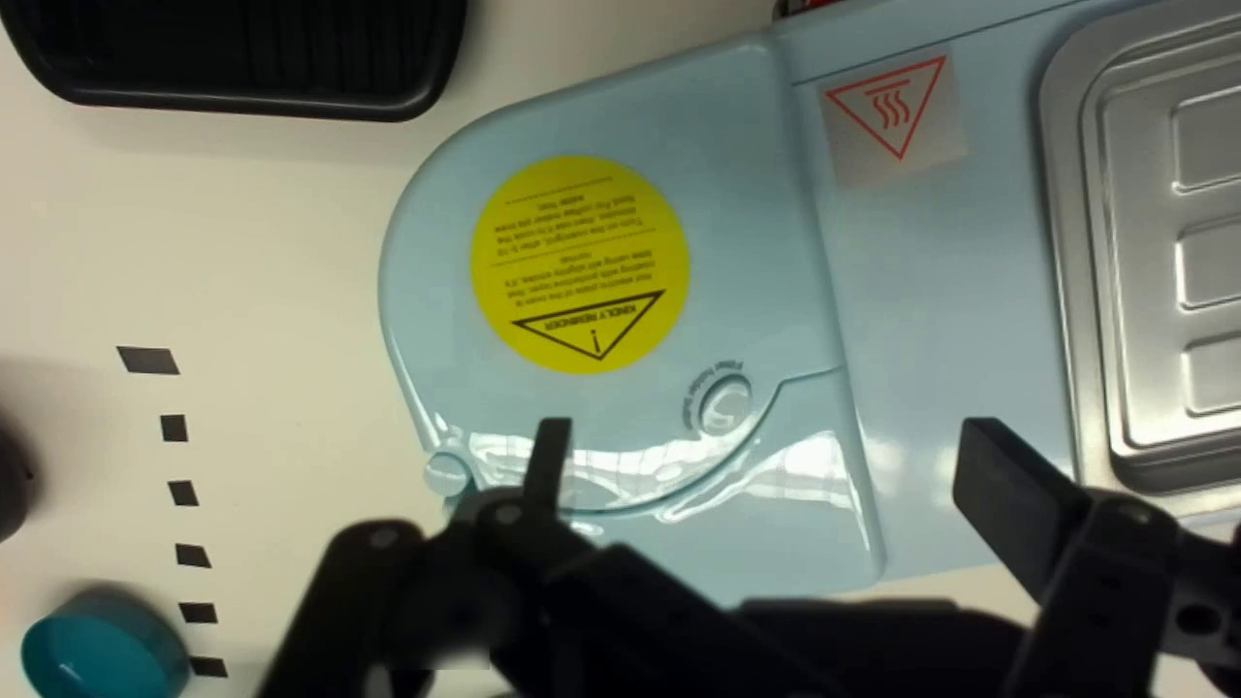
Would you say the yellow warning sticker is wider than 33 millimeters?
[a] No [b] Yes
[b]
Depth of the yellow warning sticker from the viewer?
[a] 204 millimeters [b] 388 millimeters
[a]
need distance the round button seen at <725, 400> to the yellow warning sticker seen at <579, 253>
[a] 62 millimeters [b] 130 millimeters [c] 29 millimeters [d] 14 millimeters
[a]
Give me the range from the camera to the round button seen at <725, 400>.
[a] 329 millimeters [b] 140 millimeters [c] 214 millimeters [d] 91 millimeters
[c]
